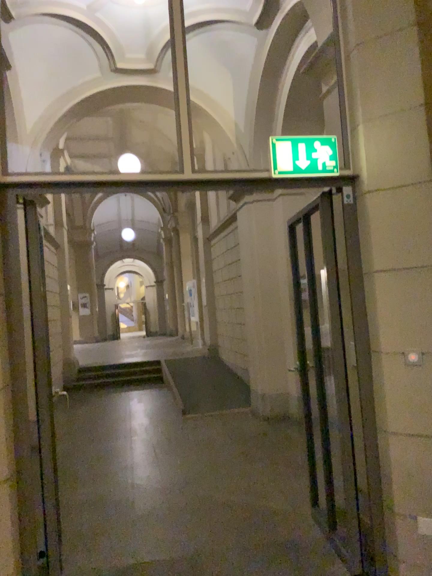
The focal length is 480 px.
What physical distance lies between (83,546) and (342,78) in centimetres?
320

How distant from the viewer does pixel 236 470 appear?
4223 mm

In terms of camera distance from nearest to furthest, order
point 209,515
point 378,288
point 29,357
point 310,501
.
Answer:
point 29,357 → point 378,288 → point 310,501 → point 209,515

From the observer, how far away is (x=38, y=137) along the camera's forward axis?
7.64 ft

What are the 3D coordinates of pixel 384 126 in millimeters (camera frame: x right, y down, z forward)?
(838, -769, 2375)

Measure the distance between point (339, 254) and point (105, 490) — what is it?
2814 mm

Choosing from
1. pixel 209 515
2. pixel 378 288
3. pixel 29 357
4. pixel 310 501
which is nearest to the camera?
pixel 29 357

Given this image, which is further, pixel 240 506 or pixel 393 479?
pixel 240 506

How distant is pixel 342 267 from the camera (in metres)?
2.61

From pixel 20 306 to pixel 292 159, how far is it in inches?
60.1

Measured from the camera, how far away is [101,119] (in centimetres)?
240

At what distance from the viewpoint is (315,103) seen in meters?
3.16

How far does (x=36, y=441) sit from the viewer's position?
7.54ft

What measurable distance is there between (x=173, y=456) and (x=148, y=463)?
26 cm

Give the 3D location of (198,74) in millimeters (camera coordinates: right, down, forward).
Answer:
(-89, -1082, 2508)

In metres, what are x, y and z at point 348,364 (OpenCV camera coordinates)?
(0.72, 0.44, 2.58)

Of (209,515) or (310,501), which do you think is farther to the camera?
(209,515)

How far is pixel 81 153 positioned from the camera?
2.37m

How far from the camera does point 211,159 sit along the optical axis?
2.48 metres

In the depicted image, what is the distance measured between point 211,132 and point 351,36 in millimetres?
893

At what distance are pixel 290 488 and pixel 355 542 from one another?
1.04 meters

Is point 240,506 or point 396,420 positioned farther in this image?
point 240,506

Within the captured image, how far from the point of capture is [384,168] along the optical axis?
2.38 metres
